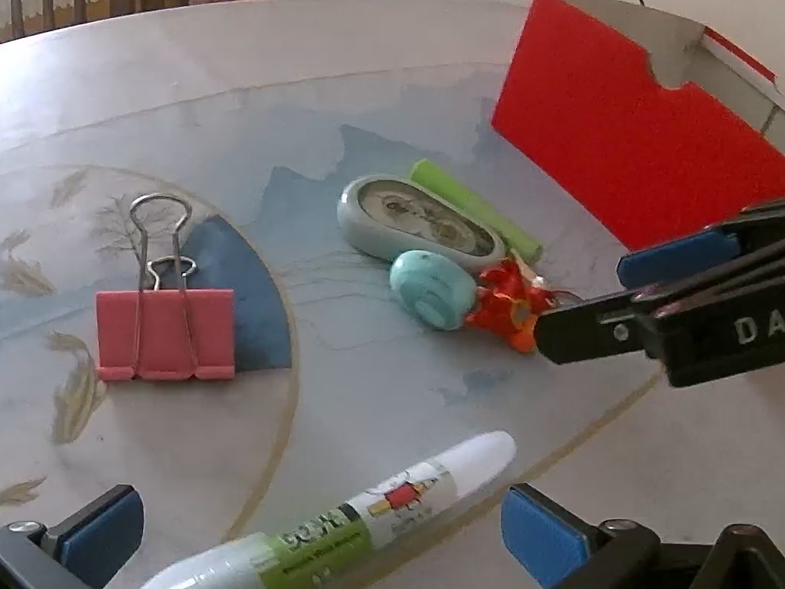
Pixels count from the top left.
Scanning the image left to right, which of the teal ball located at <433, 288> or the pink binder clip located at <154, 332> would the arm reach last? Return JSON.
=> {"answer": "the teal ball"}
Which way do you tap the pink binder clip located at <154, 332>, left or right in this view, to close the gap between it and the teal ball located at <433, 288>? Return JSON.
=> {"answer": "right"}
